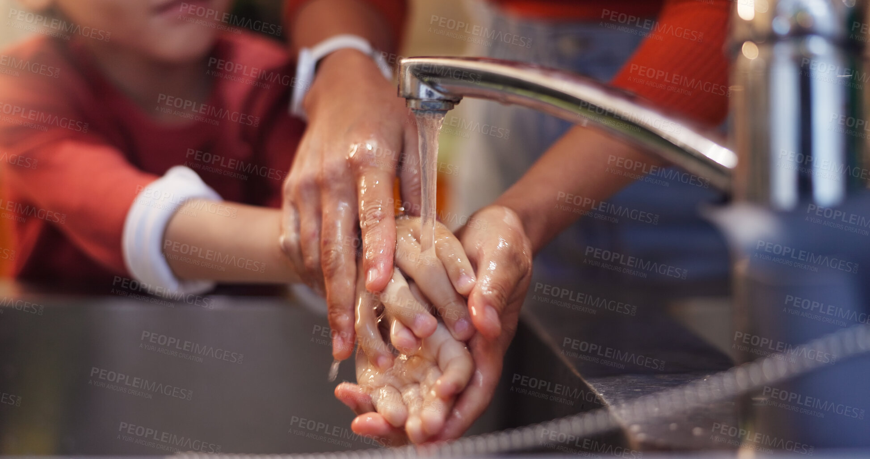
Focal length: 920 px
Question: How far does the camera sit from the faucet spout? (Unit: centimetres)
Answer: The camera is separated from the faucet spout by 48.1 centimetres.

